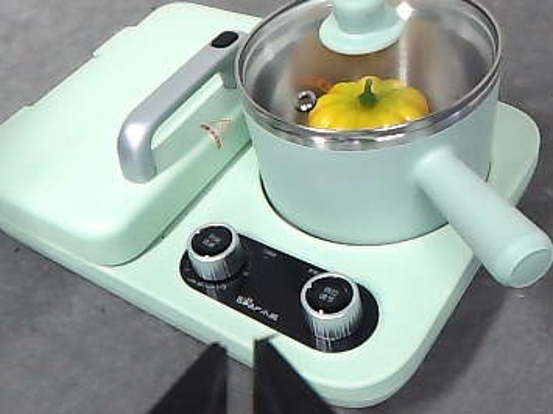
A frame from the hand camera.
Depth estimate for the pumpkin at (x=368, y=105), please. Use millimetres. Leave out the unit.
444
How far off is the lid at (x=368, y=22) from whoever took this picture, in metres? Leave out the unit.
0.393
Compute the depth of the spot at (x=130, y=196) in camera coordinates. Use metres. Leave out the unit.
0.456
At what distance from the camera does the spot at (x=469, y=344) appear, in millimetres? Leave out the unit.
444
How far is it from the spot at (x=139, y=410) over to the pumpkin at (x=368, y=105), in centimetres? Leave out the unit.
24.2
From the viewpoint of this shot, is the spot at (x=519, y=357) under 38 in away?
Yep
